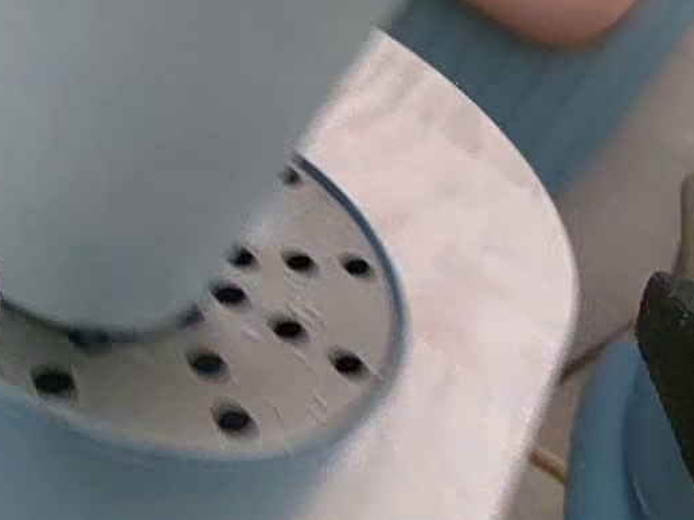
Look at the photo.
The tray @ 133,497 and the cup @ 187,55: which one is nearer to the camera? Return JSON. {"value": "cup"}
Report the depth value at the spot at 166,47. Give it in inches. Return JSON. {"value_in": 5.2}
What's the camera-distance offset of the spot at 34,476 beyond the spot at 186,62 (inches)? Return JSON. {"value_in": 1.2}
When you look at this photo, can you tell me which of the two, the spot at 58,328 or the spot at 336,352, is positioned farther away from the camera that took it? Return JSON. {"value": "spot at 336,352"}
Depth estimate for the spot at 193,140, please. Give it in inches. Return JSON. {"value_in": 5.8}
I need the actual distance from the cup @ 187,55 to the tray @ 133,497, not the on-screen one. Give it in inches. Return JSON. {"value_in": 3.5}
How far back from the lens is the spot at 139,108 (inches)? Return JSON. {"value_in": 5.5}
